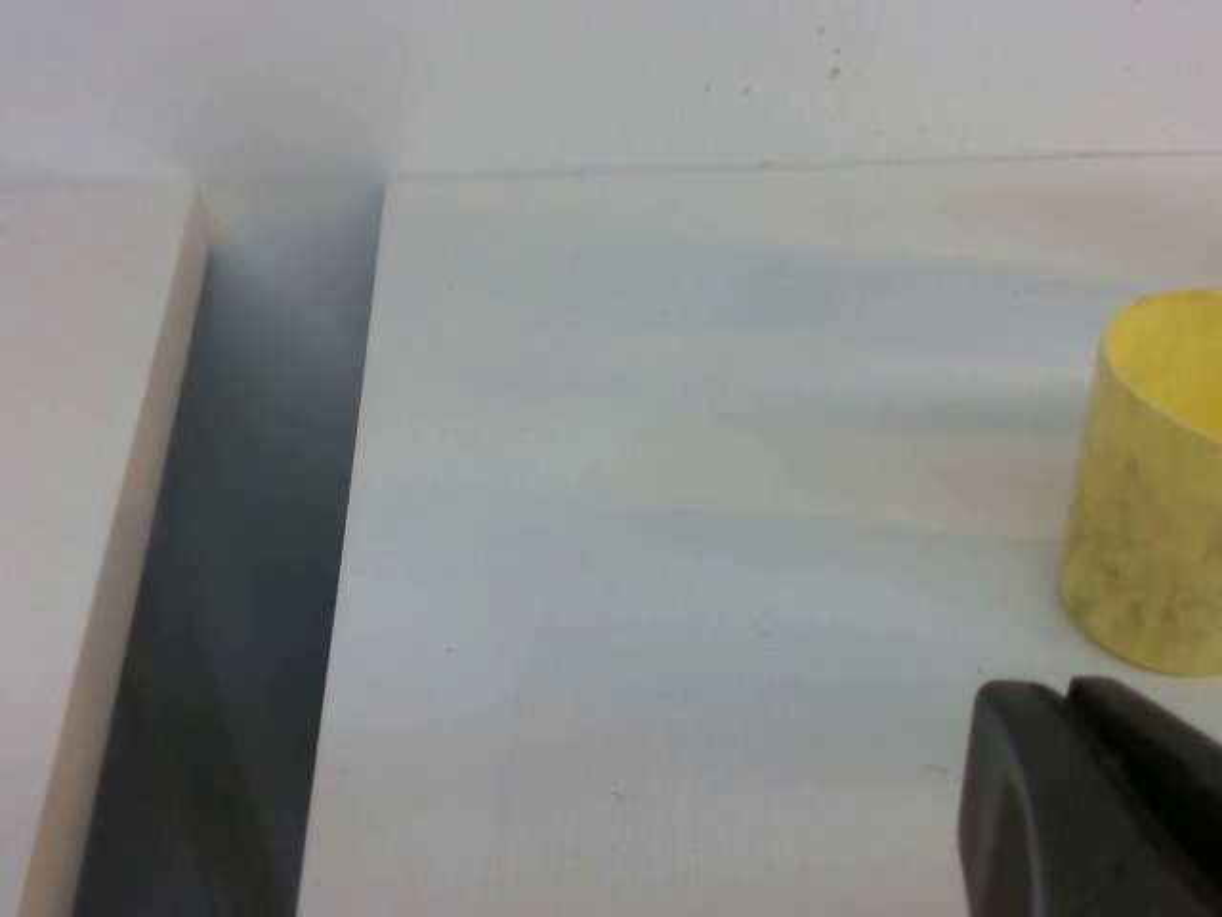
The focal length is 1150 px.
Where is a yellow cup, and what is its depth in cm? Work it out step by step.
Position in the image: (1156, 505)
Endpoints: (1140, 298), (1140, 665)
Size in pixels = 665 - 298 = 367 px
True size ≈ 10.2 cm
Depth = focal length · true size / size in pixels = 1150 · 10.2 / 367 = 32.0 cm
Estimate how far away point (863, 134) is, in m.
0.604
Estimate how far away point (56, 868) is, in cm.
30.8
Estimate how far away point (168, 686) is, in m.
0.742
